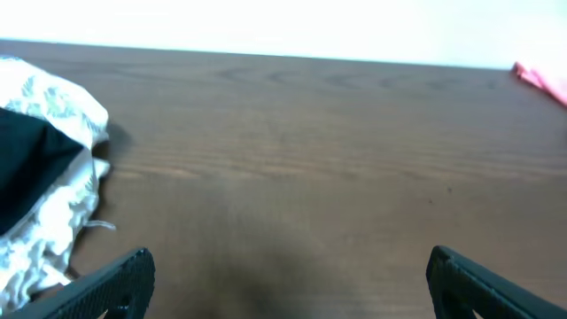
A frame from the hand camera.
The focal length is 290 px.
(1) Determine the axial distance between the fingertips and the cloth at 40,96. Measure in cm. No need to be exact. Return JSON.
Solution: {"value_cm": 17}
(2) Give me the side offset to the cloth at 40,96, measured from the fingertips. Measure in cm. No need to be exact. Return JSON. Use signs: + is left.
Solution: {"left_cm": 21}
